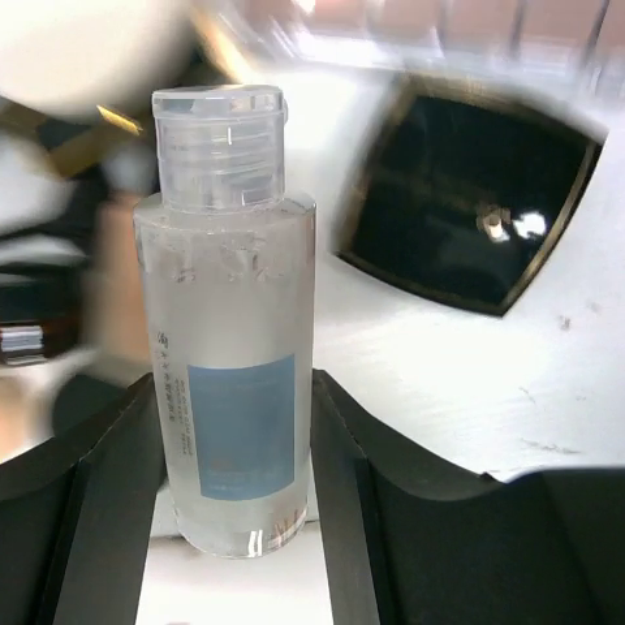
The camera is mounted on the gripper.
How wide is the black compact at (470, 188) where the fingers would close on it?
Options: 30 millimetres | 20 millimetres | 69 millimetres | 46 millimetres

69 millimetres

Guess how far the black compact at (470, 188) is from the lens.
Options: 170 millimetres | 1578 millimetres | 751 millimetres | 358 millimetres

170 millimetres

